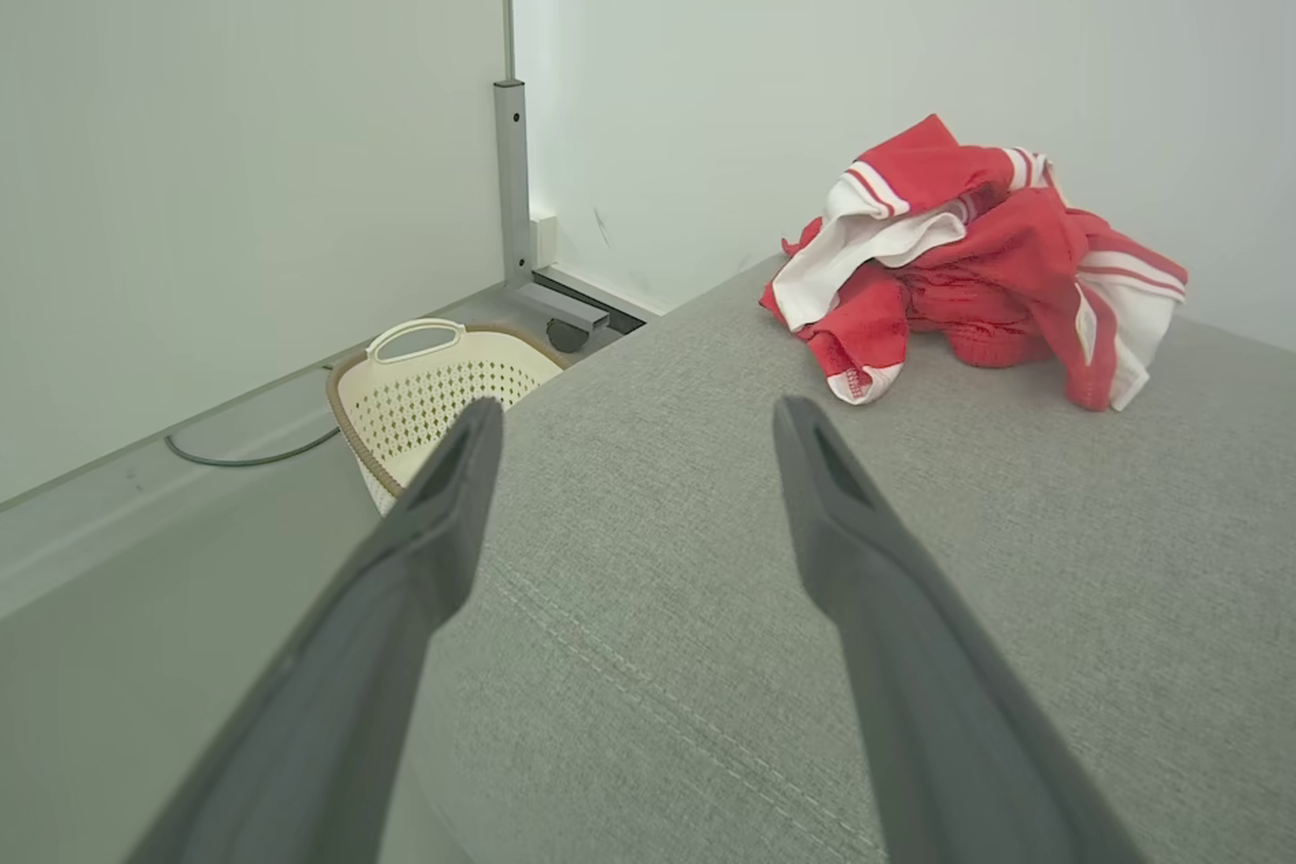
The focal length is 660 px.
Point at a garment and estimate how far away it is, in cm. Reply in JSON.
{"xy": [973, 274], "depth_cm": 35.5}
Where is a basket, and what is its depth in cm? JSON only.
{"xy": [436, 393], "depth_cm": 80.5}
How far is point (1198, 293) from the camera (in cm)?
60.4
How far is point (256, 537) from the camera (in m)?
0.713
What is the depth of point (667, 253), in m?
0.953
